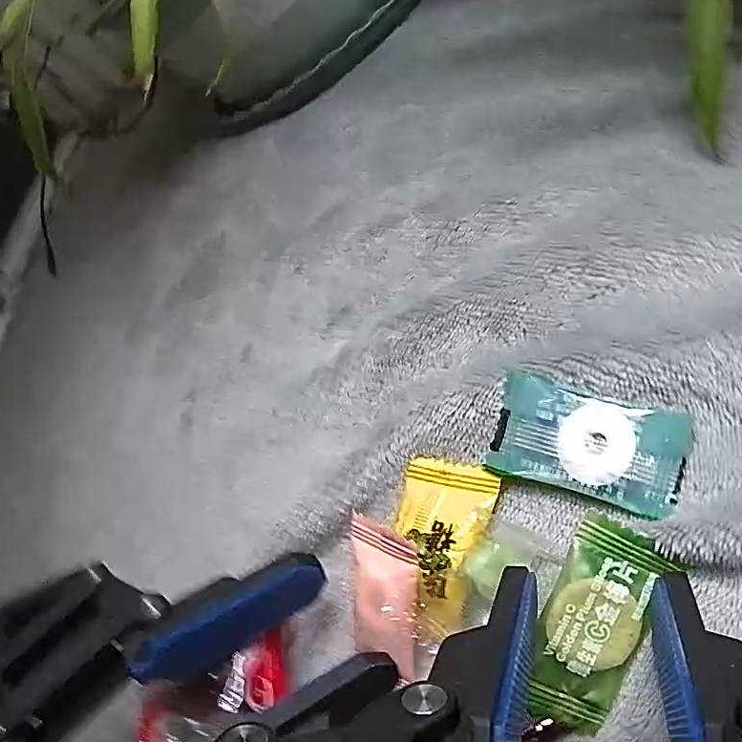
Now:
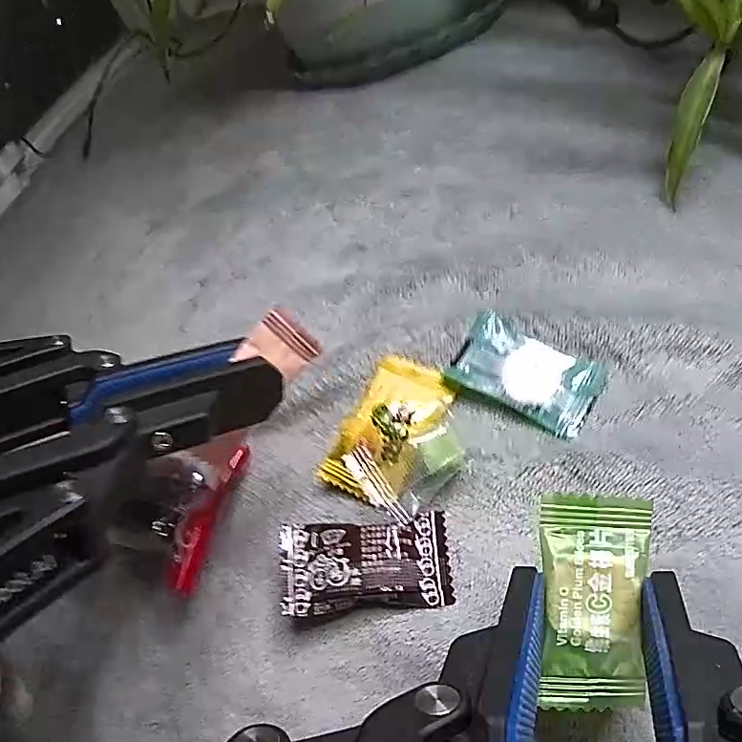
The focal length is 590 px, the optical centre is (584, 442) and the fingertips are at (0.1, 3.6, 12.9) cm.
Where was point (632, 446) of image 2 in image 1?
out of view
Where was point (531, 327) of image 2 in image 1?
[580, 379]
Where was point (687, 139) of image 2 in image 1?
[711, 65]
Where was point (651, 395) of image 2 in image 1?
out of view
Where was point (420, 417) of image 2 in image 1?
[463, 533]
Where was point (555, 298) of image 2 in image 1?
[602, 328]
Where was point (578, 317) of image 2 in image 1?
[639, 353]
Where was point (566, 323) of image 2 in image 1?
[626, 365]
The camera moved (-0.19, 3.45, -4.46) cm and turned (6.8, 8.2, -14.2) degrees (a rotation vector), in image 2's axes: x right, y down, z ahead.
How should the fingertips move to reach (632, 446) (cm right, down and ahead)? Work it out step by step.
Match in image 1: out of view, so can't triangulate
Depth ≈ 16.6 cm
Right of the camera = (x − centre x) × depth / focal length = (632 − 584) × 16.6 / 590 = 1.4 cm
Down from the camera = (y − centre y) × depth / focal length = (446 − 442) × 16.6 / 590 = 0.1 cm
Offset = (right, down, depth) − fingertips = (1.4, 0.1, 16.6) − (0.1, 3.6, 12.9) = (1.3, -3.5, 3.7) cm
Between the fingers? no
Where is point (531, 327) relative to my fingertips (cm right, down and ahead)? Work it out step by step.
Match in image 1: (580, 379)
Lens distortion: small
Corrected for the turn = (580, 379) rotated by (-6.8, -8.2, 14.2) degrees = (503, 439)
Disparity in y = 439 − 327 = 112 px
Pixels from centre = 439 − 442 = -3 px
Depth = (focal length × move down − pixels from centre × move ahead) / disparity = (590 × 3.45 − (-3) × (-4.46)) / 112 = (2035.5 − 13.38) / 112 = 2022.12 / 112 = 18.1 cm
Right of the camera = (x − centre x) × depth / focal length = (531 − 584) × 18.1 / 590 = -1.6 cm
Down from the camera = (y − centre y) × depth / focal length = (327 − 442) × 18.1 / 590 = -3.5 cm
Offset = (right, down, depth) − fingertips = (-1.6, -3.5, 18.1) − (0.1, 3.6, 12.9) = (-1.7, -7.1, 5.2) cm
Between the fingers? no
